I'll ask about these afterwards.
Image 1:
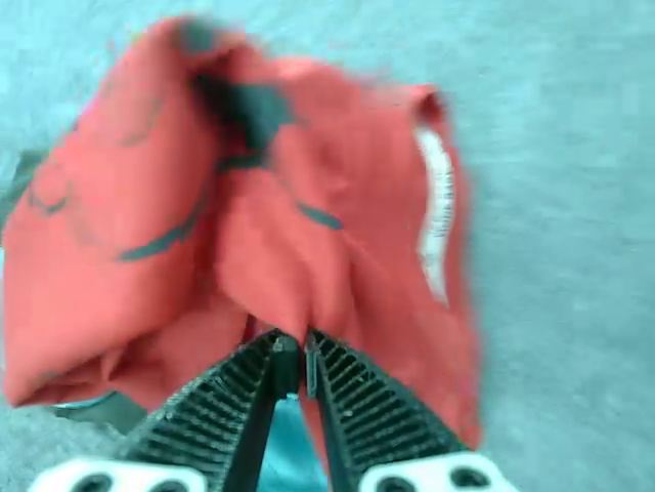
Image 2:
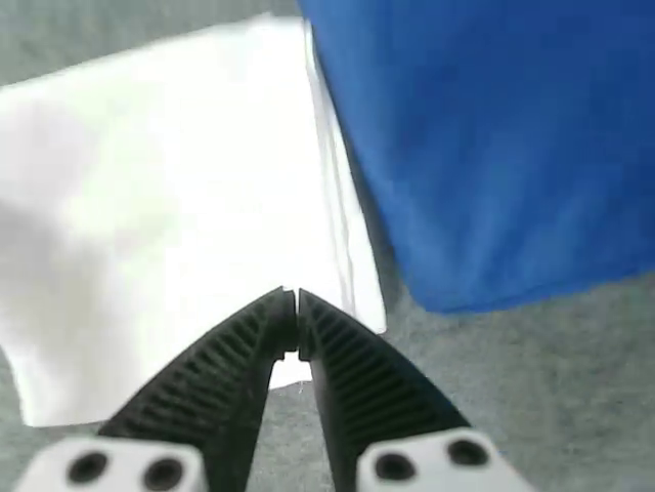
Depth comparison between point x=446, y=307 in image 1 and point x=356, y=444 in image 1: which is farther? Point x=446, y=307 in image 1
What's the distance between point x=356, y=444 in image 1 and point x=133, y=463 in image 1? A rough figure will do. 37 mm
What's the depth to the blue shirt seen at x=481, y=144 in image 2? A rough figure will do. 155 mm
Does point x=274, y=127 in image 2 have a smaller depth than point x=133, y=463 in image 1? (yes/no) No
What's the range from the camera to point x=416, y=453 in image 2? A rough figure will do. 76 mm
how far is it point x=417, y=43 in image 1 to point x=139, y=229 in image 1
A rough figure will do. 153 mm
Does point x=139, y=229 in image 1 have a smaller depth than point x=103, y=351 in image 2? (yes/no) Yes
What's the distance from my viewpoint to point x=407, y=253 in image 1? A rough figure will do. 183 mm
